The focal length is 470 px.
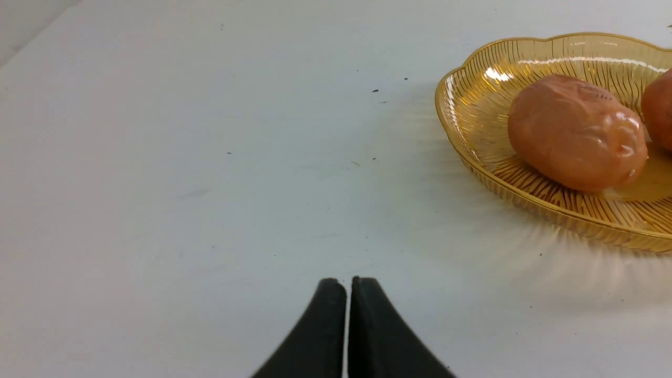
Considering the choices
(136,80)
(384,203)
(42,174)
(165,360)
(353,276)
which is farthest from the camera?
(136,80)

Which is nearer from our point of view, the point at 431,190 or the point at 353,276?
the point at 353,276

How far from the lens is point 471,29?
1.721 feet

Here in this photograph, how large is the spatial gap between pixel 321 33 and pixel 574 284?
0.370 meters

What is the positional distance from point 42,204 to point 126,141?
7.8cm

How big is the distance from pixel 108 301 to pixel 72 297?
21 mm

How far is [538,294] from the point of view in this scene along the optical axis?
26.1 centimetres

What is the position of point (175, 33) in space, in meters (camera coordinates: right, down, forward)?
(-0.178, -0.177, 0.522)

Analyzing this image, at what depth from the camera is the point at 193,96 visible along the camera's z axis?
42.2 cm

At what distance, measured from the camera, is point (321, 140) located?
37.1 cm

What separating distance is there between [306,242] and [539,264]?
138 mm

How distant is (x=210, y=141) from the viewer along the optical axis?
372mm

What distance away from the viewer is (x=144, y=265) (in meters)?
0.282

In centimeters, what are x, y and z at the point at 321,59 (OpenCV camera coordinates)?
(-1.7, -13.5, 47.3)

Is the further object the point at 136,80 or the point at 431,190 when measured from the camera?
the point at 136,80

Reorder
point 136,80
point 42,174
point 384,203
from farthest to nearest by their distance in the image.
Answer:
point 136,80 > point 42,174 > point 384,203

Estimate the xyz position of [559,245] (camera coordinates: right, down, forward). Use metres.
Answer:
(0.133, 0.031, 0.286)

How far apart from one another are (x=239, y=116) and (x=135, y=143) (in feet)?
0.274

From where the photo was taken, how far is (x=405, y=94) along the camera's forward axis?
0.421 metres

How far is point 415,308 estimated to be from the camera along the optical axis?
256 millimetres

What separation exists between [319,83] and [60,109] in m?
0.225

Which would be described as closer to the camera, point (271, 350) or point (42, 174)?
point (271, 350)

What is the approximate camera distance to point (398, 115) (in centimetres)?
39.6
